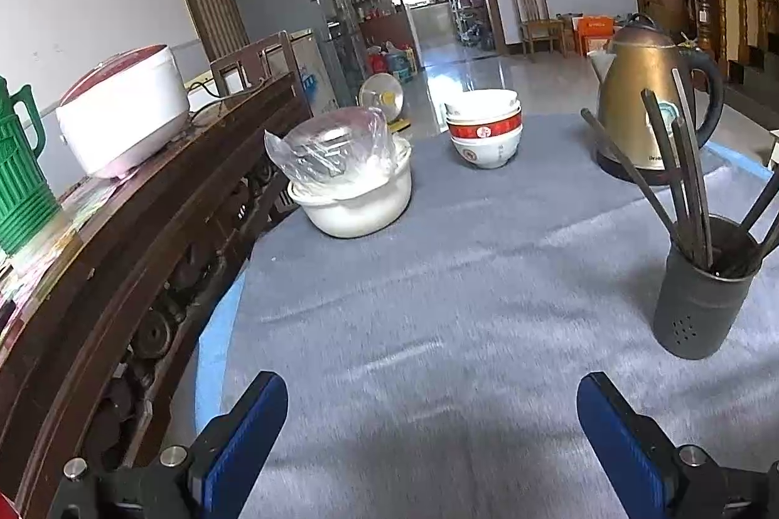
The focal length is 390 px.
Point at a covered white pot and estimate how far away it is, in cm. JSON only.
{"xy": [352, 182], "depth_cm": 45.9}
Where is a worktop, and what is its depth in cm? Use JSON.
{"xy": [462, 342], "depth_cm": 35.3}
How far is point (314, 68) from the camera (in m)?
2.065
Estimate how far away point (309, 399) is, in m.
0.338
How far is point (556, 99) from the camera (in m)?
2.544
